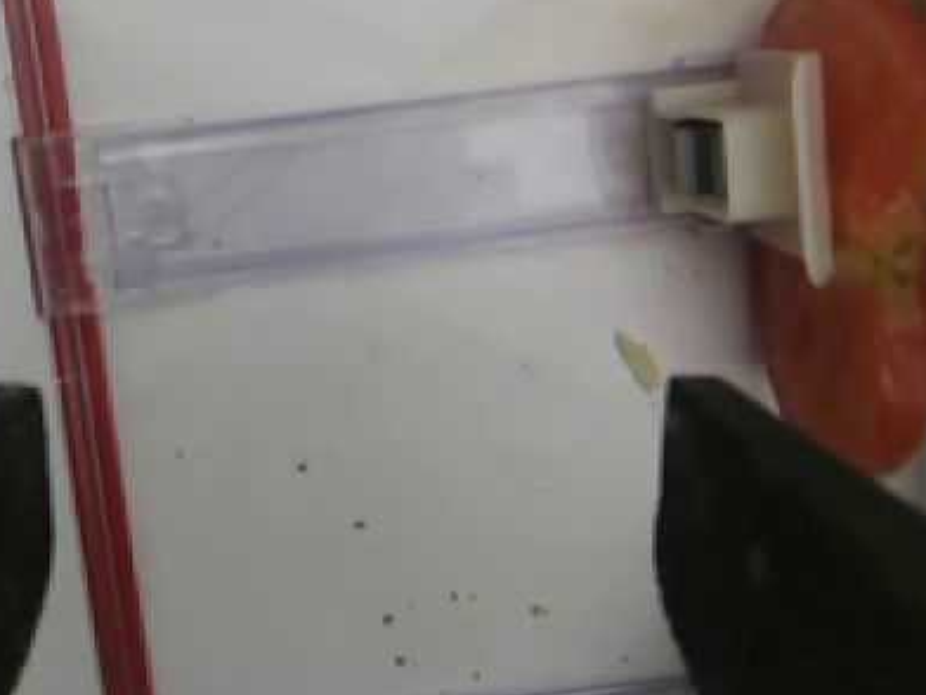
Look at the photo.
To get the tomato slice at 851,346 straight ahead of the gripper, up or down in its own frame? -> To aim directly at the tomato slice at 851,346, the end effector must shift, in its own frame, down.
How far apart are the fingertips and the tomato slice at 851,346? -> The gap from the gripper tips to the tomato slice at 851,346 is around 124 millimetres.
